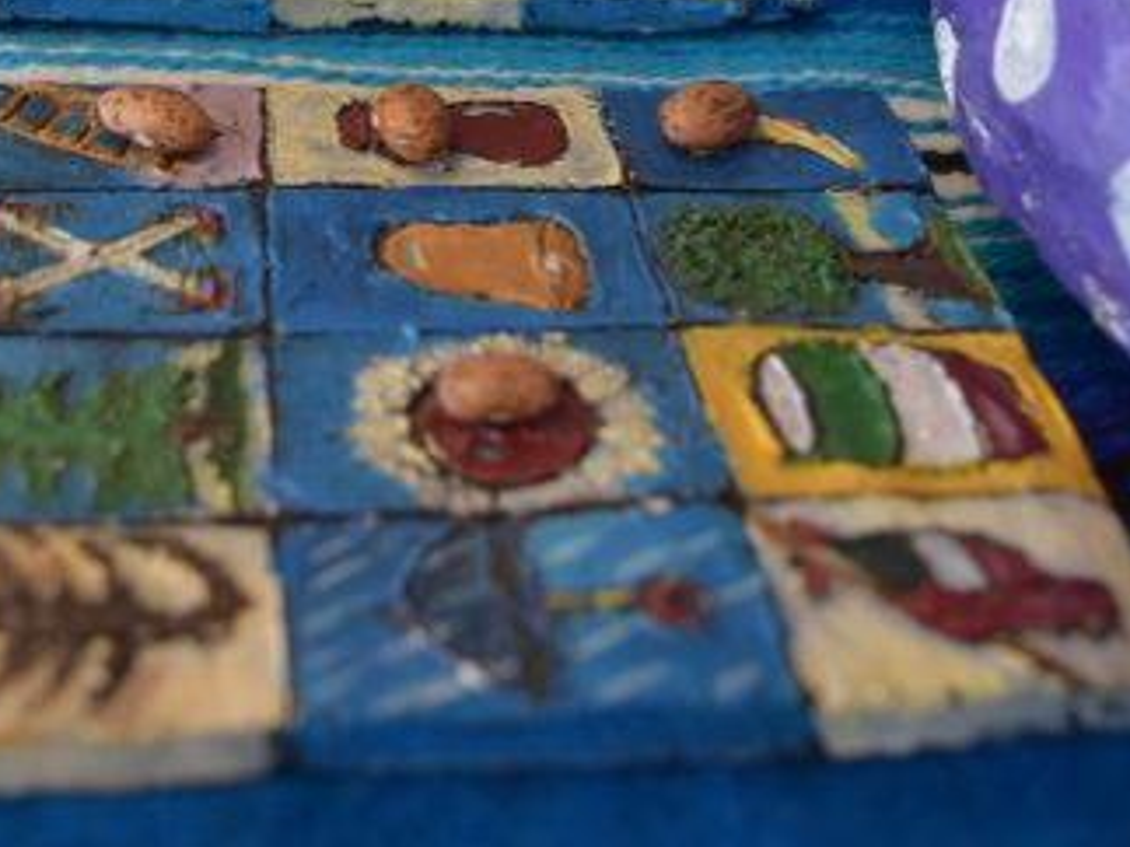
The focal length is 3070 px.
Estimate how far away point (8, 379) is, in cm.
30.4
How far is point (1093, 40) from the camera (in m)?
0.305
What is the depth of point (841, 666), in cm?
28.1
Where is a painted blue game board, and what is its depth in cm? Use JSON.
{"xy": [260, 456], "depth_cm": 29.8}
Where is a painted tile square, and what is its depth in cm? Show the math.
Pixel: (533, 642)
Opposite edges: (295, 635), (778, 649)
Size in the image = √((778 - 295)² + (649 - 635)²) = 483 px
Actual size ≈ 4.4 cm
Distance = focal length × actual size / size in the image = 3070 × 4.4 / 483 = 28.0 cm
